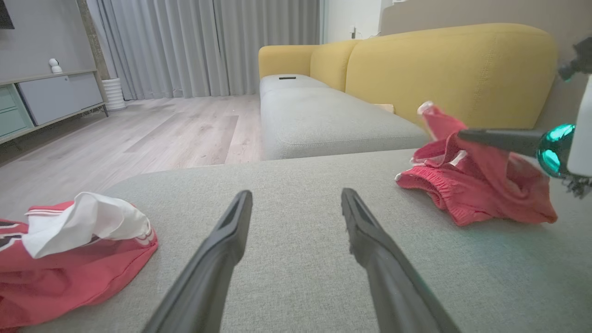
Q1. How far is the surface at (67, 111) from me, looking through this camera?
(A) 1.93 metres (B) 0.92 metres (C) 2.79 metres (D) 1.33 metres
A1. A

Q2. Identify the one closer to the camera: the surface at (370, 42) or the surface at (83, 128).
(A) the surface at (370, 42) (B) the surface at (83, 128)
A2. A

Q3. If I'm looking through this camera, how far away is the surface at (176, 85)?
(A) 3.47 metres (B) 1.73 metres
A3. A

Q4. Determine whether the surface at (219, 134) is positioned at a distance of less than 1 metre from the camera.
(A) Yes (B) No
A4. B

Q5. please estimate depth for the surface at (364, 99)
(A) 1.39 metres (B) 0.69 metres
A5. A

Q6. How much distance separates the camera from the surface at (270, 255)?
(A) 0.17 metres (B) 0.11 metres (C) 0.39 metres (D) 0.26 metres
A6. D

